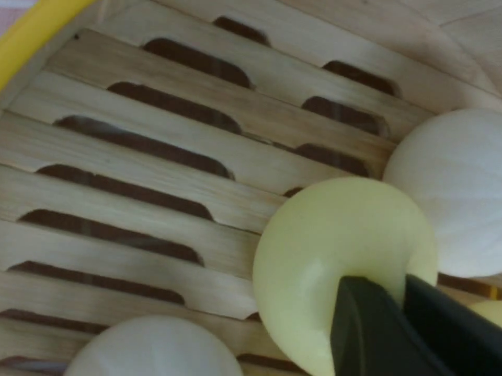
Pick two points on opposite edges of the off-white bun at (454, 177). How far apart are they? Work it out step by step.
Real size ≈ 5.1 cm
Endpoints: (454, 110), (454, 275)
Apparent size = 275 - 110 = 165 px
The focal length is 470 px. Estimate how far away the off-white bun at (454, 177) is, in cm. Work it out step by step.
Distance from the camera = focal length * real size / apparent size = 470 * 5.1 / 165 = 14.5 cm
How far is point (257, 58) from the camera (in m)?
0.146
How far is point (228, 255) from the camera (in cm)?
14.9
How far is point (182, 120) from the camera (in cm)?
14.2
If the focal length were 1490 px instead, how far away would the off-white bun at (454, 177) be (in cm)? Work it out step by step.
Distance from the camera = focal length * real size / apparent size = 1490 * 5.1 / 165 = 46.1 cm
